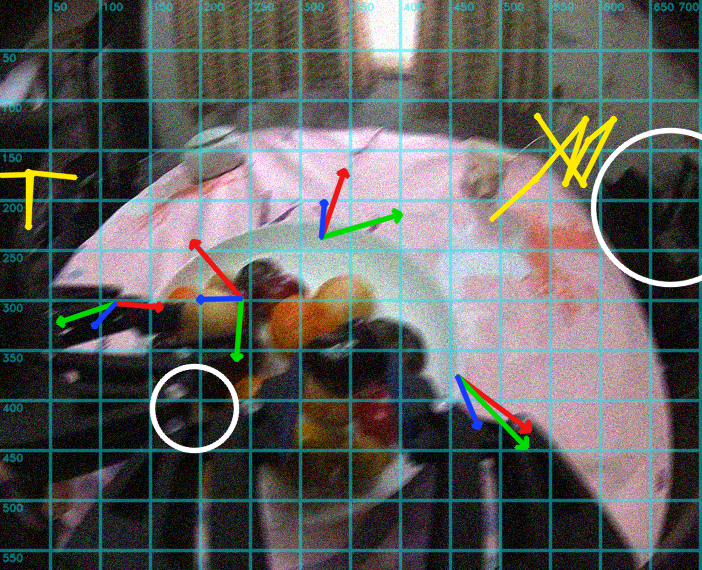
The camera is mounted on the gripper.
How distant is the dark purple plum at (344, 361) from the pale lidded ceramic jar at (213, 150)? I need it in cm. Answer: 50.1 cm
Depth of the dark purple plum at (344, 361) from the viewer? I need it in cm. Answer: 10.8 cm
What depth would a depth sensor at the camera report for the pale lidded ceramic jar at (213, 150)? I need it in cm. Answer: 42.3 cm
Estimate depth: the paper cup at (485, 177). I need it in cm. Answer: 30.6 cm
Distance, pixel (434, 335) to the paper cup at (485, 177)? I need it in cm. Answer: 25.0 cm
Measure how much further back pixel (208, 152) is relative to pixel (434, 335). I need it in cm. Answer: 23.7 cm
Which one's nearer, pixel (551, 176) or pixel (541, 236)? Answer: Pixel (541, 236)
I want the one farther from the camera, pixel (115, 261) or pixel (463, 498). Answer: Pixel (115, 261)
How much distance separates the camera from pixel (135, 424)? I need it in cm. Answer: 5.2 cm
